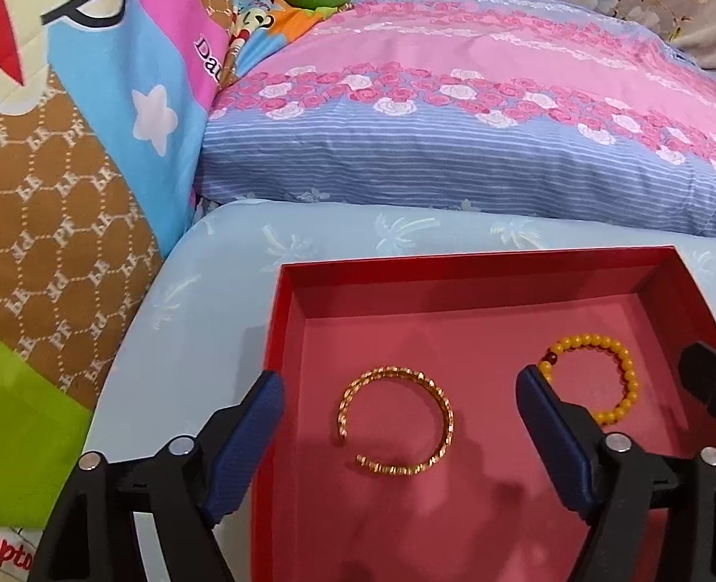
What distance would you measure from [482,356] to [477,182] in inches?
6.48

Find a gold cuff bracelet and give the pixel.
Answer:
(397, 431)

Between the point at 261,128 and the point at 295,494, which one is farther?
the point at 261,128

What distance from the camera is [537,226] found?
9.52 inches

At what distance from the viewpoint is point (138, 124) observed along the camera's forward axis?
0.21 metres

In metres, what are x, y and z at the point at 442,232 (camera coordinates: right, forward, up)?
(0.059, 0.247, 0.042)

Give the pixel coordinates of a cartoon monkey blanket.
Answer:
(45, 68)

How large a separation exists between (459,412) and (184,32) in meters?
0.40

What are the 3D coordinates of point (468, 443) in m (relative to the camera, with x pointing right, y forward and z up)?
(0.053, 0.162, -0.077)

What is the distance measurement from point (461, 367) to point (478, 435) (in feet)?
0.13

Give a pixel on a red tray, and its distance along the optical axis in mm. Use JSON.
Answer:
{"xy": [455, 262], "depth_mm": 174}

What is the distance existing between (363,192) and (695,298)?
274mm

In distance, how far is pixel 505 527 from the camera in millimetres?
133

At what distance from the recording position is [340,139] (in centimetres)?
28.5

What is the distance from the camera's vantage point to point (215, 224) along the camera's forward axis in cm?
28.1

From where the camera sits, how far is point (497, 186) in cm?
28.2

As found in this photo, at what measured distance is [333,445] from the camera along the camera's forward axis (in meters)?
0.17

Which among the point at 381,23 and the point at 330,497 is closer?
the point at 330,497

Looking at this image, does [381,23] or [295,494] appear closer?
[295,494]

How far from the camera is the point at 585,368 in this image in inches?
6.83

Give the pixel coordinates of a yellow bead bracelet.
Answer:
(619, 380)
